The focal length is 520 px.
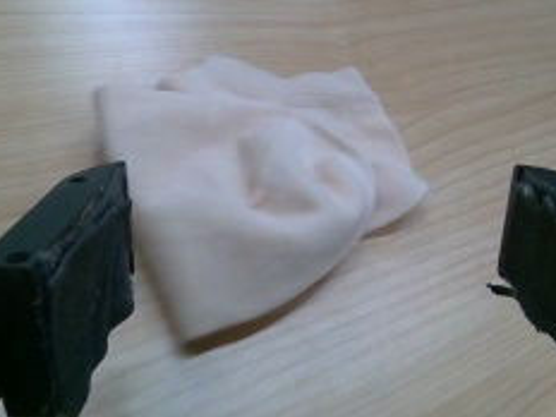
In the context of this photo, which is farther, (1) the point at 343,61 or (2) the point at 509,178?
(1) the point at 343,61

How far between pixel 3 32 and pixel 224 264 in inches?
5.18

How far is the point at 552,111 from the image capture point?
24.6 cm

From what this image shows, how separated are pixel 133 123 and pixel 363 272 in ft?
0.28

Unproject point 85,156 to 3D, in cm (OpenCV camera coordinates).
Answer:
(-6.2, -1.7, 16.5)

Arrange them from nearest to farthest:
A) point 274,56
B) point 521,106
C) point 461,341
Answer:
point 461,341 → point 274,56 → point 521,106

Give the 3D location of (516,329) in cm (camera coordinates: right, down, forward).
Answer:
(7.4, 3.8, 16.5)

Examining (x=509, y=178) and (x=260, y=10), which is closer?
(x=509, y=178)

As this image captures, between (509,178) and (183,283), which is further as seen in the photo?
(509,178)

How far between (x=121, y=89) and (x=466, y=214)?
12.8 cm

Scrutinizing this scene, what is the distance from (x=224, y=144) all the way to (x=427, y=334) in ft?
0.28

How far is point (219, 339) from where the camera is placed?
14.0 centimetres

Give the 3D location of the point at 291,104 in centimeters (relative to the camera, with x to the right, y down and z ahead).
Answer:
(0.5, -4.0, 20.0)

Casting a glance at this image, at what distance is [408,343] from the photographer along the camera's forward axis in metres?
0.15

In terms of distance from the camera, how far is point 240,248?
141 mm

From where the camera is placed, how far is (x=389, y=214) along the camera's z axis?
180 mm

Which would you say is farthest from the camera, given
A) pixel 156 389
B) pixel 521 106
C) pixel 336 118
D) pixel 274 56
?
pixel 521 106

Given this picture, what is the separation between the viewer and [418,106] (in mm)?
224

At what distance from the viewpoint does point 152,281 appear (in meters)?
0.15

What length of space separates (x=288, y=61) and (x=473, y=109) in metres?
0.09

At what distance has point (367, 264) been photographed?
6.57 inches

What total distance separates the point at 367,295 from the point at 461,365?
0.03 m

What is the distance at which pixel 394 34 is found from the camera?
0.26 meters
